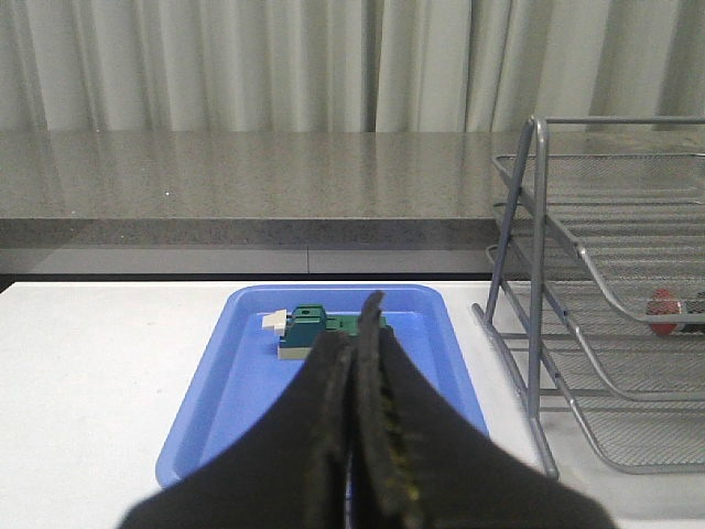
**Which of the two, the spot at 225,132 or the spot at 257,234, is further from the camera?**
spot at 225,132

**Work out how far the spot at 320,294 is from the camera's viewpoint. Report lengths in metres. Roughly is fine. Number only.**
0.7

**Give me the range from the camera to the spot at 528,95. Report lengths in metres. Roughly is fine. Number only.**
1.3

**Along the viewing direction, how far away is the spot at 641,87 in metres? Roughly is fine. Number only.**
1.3

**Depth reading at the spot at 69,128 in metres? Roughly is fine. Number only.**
1.3

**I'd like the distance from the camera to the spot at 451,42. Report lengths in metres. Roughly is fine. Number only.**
1.2

